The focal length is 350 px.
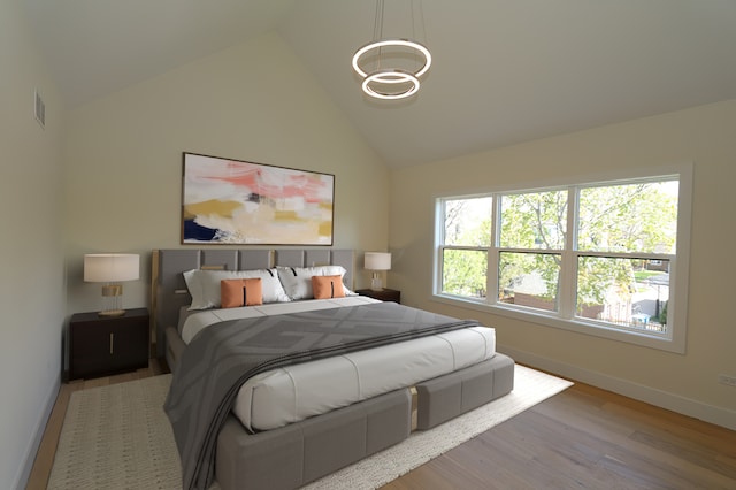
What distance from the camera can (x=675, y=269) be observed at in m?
2.91

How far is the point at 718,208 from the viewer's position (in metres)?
2.71

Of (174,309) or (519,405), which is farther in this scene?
(174,309)

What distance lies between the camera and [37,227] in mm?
2193

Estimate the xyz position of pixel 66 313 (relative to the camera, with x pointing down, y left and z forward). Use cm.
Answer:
(64, 280, 326)

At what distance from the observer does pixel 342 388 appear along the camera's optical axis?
2.03 metres

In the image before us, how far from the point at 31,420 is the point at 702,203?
4865mm

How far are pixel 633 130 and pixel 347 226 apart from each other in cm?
343

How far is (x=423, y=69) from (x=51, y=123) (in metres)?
2.75

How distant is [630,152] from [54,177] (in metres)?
4.82

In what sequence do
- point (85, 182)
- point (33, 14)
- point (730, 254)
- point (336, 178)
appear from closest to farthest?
point (33, 14) → point (730, 254) → point (85, 182) → point (336, 178)

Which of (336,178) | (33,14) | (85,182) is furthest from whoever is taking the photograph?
(336,178)

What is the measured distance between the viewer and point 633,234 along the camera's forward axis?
323 centimetres

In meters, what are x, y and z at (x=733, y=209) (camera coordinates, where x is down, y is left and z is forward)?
(-0.26, -2.74, 2.64)

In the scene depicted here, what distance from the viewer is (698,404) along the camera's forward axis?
2770mm

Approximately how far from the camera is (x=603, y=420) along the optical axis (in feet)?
8.81

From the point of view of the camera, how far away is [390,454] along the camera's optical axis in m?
2.15

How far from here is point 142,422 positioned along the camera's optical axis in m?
2.40

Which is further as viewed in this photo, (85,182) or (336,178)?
(336,178)

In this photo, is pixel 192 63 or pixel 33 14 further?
pixel 192 63

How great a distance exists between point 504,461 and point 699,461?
4.13 ft

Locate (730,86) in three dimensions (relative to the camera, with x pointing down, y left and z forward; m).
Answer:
(-1.16, -2.67, 2.59)

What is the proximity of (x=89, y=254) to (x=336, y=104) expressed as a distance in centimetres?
343
